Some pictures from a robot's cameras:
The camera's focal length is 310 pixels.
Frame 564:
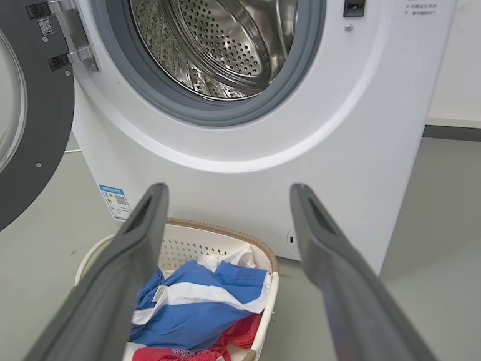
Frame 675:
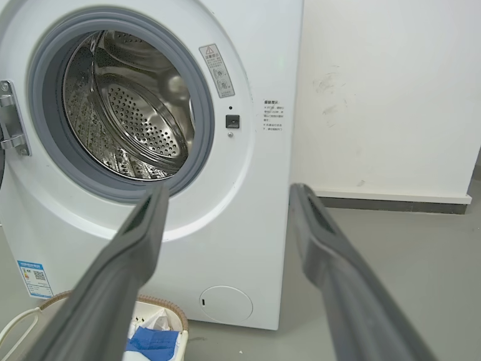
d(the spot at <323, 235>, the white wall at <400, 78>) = 41.6 inches
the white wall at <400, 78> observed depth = 38.3 inches
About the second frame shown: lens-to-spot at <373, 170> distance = 43.7 inches
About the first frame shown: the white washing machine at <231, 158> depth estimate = 20.9 inches
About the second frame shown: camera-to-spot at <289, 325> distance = 28.1 inches
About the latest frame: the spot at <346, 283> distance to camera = 3.0 inches
